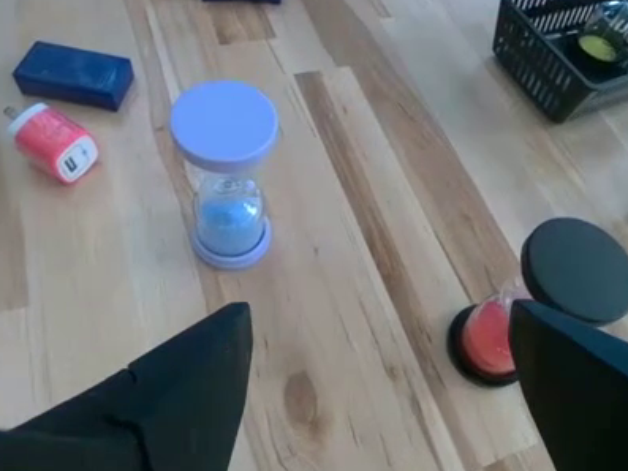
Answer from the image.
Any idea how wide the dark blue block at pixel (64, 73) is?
Around 3.5 cm
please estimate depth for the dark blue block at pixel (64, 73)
Around 31.9 cm
